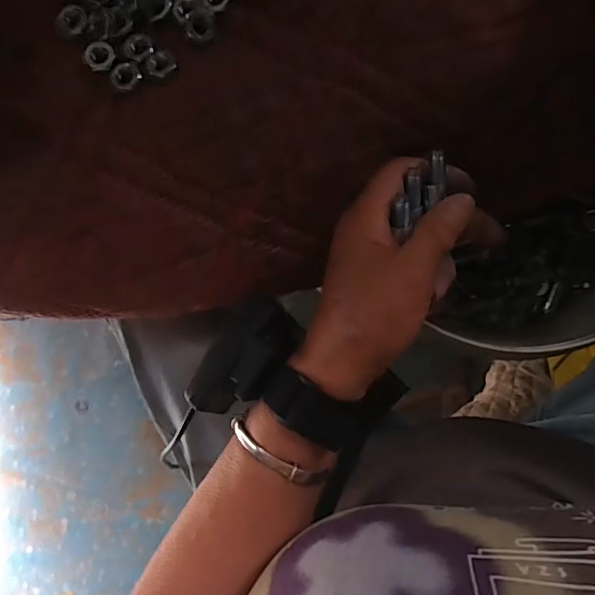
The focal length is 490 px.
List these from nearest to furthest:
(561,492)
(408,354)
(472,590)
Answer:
(472,590), (561,492), (408,354)

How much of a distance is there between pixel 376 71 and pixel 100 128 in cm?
15.4

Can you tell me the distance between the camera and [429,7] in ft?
0.820

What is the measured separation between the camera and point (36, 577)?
2.676 feet

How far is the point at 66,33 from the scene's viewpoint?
0.888 feet

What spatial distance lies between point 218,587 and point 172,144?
0.230 metres

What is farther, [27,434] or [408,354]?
[27,434]

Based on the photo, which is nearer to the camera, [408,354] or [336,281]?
[336,281]

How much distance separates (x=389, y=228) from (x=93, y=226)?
0.166 m

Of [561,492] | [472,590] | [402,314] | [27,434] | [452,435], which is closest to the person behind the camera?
[472,590]

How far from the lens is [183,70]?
0.264 meters

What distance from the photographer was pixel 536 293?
48.1 centimetres

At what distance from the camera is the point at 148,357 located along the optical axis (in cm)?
36.6

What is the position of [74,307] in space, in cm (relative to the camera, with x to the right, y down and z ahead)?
(-13.3, 0.6, 29.2)

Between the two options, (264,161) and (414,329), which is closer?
(414,329)

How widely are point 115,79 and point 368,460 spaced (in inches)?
10.87

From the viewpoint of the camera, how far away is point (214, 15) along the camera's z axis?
26.4 centimetres

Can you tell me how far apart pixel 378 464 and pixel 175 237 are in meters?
0.193

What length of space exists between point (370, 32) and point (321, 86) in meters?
0.036

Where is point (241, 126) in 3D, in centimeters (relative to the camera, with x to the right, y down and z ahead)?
(-3.1, -9.5, 27.2)

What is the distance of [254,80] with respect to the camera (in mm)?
268

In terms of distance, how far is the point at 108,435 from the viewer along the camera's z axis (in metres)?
0.808

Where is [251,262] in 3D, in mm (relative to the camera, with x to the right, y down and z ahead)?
(-29, -22, 309)
